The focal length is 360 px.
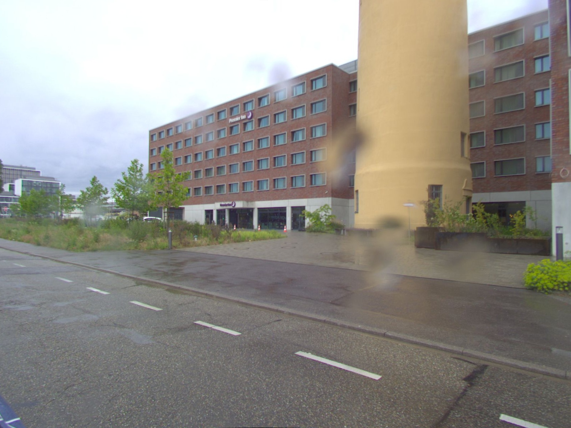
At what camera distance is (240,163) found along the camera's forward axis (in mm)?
54583

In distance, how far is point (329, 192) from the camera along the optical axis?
144 feet

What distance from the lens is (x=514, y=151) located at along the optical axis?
115ft

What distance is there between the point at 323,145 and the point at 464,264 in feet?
114

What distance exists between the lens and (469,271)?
392 inches

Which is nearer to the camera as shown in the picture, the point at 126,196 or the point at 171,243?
the point at 171,243

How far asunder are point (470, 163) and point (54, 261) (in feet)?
91.0

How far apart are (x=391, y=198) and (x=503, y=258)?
15.4 m

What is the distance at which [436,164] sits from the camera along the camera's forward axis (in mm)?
26033

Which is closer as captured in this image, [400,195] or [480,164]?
[400,195]

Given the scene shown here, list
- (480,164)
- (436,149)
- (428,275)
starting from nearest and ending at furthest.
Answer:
1. (428,275)
2. (436,149)
3. (480,164)

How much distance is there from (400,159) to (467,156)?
5.26 metres

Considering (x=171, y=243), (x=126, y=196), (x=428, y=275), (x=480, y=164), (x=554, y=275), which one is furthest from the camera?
(x=480, y=164)

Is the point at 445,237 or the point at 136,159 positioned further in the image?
the point at 136,159

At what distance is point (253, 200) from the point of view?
5219cm

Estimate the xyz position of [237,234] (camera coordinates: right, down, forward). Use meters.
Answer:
(-2.92, 1.21, 21.19)

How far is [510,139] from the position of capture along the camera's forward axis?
3540 cm

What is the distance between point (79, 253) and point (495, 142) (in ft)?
122

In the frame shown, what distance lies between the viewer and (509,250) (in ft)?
46.8

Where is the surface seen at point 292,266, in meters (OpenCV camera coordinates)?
(0.19, 1.58, 11.08)

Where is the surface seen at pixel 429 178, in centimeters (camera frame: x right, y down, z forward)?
(1022, -247, 2601)

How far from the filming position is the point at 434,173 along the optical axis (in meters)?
26.0

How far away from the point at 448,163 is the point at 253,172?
103ft
